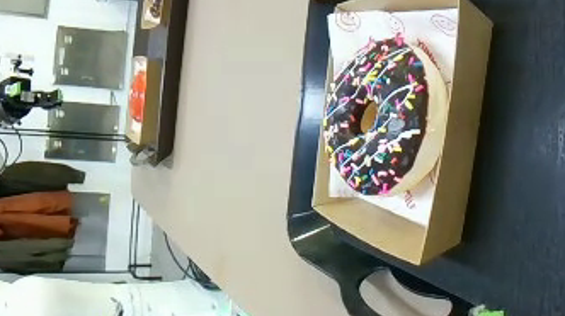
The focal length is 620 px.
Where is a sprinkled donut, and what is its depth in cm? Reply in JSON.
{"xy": [390, 82], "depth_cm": 34.1}
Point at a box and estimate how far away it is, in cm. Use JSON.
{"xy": [409, 240], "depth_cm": 33.4}
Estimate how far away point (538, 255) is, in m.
0.285
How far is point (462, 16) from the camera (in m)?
0.301
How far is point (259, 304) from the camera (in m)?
0.605
